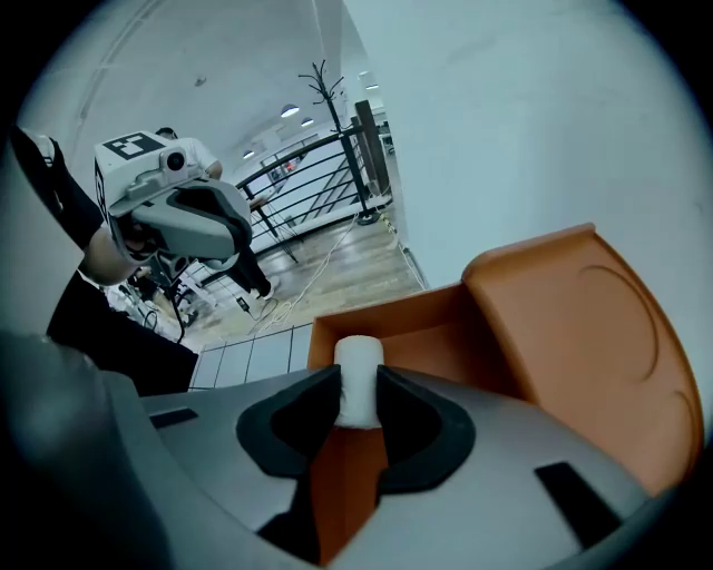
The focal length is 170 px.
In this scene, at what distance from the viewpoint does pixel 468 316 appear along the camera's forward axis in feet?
0.421

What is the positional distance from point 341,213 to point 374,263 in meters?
1.012

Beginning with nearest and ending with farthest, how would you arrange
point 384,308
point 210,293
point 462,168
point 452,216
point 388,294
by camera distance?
point 384,308, point 462,168, point 452,216, point 388,294, point 210,293

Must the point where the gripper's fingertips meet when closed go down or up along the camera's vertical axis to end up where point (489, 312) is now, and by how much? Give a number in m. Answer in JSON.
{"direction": "up", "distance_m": 0.037}

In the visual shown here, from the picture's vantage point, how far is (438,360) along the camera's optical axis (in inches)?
4.83

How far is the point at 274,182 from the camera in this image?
1.730 m

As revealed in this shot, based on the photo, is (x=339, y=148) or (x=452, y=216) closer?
(x=452, y=216)

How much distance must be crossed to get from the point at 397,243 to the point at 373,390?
1.506 m

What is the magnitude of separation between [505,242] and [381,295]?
0.946 metres

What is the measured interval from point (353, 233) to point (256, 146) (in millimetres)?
3023

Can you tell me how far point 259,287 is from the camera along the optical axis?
141.5 centimetres

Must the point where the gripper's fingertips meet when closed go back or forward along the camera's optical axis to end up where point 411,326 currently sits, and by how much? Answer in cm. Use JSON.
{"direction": "forward", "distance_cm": 3.0}

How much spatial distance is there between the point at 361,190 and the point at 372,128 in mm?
776

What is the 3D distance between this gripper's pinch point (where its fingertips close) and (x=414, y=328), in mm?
65

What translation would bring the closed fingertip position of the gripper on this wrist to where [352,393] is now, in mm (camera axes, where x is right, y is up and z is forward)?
(2, -19, -8)

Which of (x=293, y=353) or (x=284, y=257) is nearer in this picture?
(x=293, y=353)

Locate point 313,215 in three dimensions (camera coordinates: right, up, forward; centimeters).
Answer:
(-61.4, 90.4, 209.3)

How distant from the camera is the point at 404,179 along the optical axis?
0.839 m

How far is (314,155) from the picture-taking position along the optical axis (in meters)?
1.705

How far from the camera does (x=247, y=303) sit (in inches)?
60.79

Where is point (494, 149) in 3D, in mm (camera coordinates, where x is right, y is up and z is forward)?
(248, 248, 211)

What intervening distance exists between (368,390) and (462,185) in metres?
0.501

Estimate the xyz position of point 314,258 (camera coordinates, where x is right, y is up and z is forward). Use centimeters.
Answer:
(-46.3, 25.3, 167.5)

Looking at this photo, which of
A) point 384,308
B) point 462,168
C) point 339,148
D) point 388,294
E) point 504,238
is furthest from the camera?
point 339,148

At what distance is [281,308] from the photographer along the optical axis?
54.02 inches

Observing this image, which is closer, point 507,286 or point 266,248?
point 507,286

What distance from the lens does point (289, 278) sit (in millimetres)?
1591
